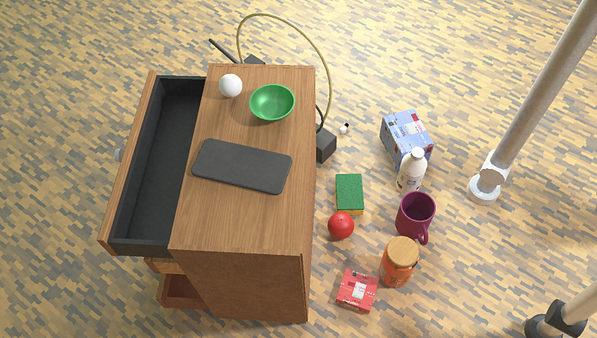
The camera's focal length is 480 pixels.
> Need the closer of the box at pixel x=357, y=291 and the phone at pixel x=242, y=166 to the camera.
the phone
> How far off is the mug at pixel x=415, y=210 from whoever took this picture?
1.21 m
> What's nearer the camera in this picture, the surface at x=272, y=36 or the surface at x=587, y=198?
the surface at x=587, y=198
